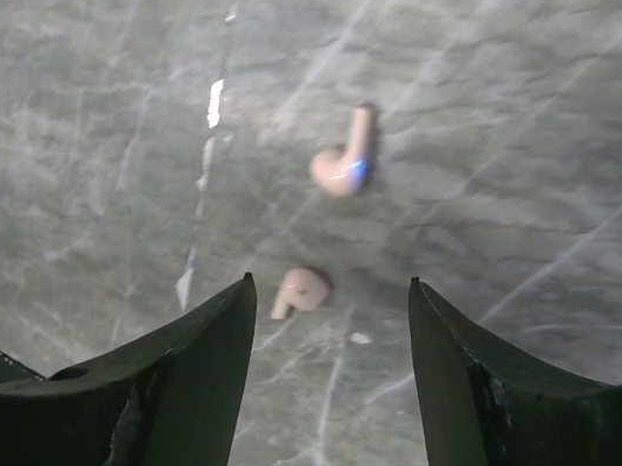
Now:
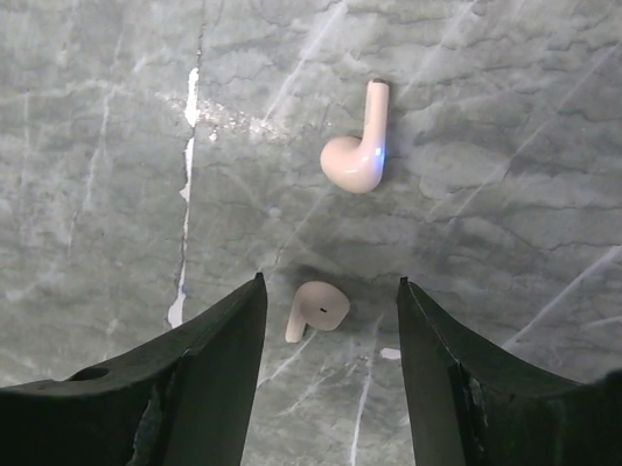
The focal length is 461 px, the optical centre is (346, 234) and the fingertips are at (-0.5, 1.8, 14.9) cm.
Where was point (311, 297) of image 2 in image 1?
[297, 281]
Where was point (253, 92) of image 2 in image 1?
[264, 106]
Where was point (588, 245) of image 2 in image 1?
[527, 260]
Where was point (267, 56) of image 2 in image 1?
[278, 77]
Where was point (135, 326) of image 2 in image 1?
[149, 293]
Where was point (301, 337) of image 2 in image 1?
[286, 315]
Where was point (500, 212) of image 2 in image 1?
[456, 225]
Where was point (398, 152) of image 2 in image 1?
[376, 166]
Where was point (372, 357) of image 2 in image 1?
[343, 339]
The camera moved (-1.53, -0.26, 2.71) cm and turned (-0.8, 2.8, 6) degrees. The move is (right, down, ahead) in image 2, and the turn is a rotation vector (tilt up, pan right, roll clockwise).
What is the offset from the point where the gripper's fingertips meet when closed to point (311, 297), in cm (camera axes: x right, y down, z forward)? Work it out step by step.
Same point in image 1: (297, 281)
Lens distortion: small
With the camera's turn undone = (297, 281) rotated by (0.8, -2.8, -6) degrees = (279, 281)
Disparity in x = 279 - 311 = -32 px
Pixels from centre = 279 - 346 = -67 px
Depth = (focal length · move right - pixels from centre · move ahead) / disparity = (461 · (-1.53) - (-67) · 2.71) / (-32) = (-705.33 - (-181.57)) / (-32) = -523.76 / (-32) = 16.4 cm
Right of the camera = (x - centre x) · depth / focal length = (311 - 346) · 16.4 / 461 = -1.2 cm
Down from the camera = (y - centre y) · depth / focal length = (297 - 234) · 16.4 / 461 = 2.2 cm
Offset = (right, down, depth) - fingertips = (-1.2, 2.2, 16.4) - (-0.5, 1.8, 14.9) = (-0.7, 0.4, 1.5) cm
Between the fingers? maybe
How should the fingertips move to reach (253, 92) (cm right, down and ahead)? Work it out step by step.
Same point in image 1: (264, 106)
Lens distortion: small
With the camera's turn undone = (264, 106) rotated by (0.8, -2.8, -6) degrees = (227, 108)
Disparity in x = 227 - 253 = -26 px
Pixels from centre = 227 - 346 = -119 px
Depth = (focal length · move right - pixels from centre · move ahead) / disparity = (461 · (-1.53) - (-119) · 2.71) / (-26) = (-705.33 - (-322.49)) / (-26) = -382.84 / (-26) = 14.7 cm
Right of the camera = (x - centre x) · depth / focal length = (253 - 346) · 14.7 / 461 = -3.0 cm
Down from the camera = (y - centre y) · depth / focal length = (92 - 234) · 14.7 / 461 = -4.5 cm
Offset = (right, down, depth) - fingertips = (-3.0, -4.5, 14.7) - (-0.5, 1.8, 14.9) = (-2.5, -6.3, -0.2) cm
Between the fingers? no
